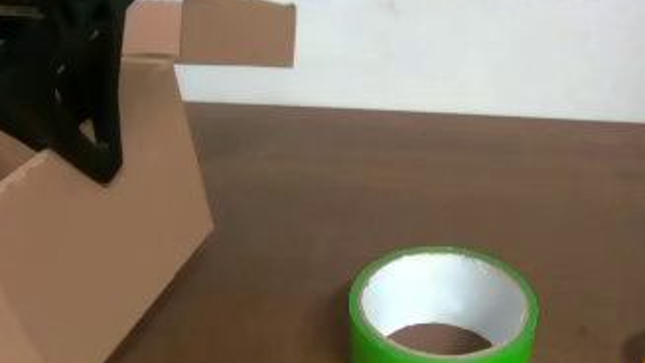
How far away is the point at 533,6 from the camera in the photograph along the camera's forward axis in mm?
561

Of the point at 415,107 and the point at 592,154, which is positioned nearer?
the point at 592,154

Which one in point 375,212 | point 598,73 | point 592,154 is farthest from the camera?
point 598,73

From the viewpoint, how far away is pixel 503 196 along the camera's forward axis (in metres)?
0.478

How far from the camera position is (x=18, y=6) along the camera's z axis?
0.615 ft

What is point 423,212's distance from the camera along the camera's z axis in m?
0.463

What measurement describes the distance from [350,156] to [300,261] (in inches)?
5.97

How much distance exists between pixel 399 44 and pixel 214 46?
0.298 meters

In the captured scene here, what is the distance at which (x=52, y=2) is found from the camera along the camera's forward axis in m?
0.182

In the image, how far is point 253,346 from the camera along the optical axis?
0.349 m

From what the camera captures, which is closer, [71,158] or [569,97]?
[71,158]

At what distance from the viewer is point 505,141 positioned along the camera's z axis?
56.0cm

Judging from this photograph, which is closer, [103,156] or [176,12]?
[103,156]

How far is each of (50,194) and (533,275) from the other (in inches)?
11.09

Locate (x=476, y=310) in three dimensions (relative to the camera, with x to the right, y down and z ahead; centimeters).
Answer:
(8.3, 7.0, 33.7)

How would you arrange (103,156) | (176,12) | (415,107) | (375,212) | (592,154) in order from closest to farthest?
(103,156), (176,12), (375,212), (592,154), (415,107)

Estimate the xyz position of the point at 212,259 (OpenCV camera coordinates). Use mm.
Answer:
(-72, 52, 422)

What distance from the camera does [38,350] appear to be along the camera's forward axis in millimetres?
248

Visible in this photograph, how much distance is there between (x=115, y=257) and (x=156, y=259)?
0.111ft

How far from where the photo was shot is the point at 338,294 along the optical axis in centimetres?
38.4

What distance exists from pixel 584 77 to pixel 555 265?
0.816 ft

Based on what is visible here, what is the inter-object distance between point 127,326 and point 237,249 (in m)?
0.136

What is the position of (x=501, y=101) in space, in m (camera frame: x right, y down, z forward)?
(0.171, -0.075, 0.606)
